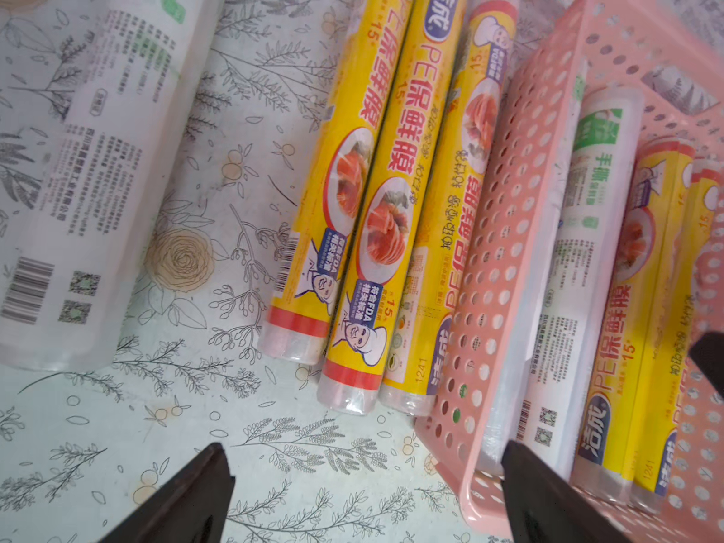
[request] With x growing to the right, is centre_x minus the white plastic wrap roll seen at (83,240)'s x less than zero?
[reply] No.
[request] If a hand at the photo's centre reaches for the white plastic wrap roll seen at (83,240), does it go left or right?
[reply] Left.
